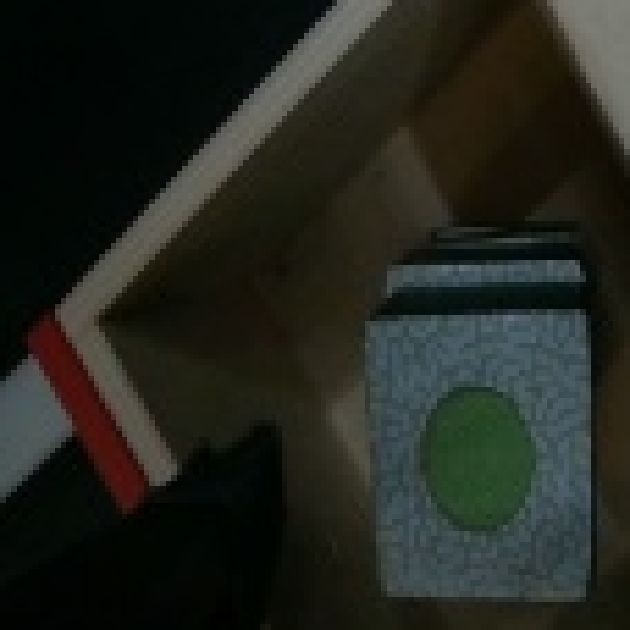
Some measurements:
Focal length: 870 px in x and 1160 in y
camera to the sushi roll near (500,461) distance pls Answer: Around 0.144m.
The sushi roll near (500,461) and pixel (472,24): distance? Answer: Around 0.098m.
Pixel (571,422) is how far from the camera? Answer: Around 0.140m.
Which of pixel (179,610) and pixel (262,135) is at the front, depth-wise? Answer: Pixel (179,610).
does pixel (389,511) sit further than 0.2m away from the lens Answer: No.
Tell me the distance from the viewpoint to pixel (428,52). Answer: Around 0.200m.
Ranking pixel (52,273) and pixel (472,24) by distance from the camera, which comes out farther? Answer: Pixel (52,273).
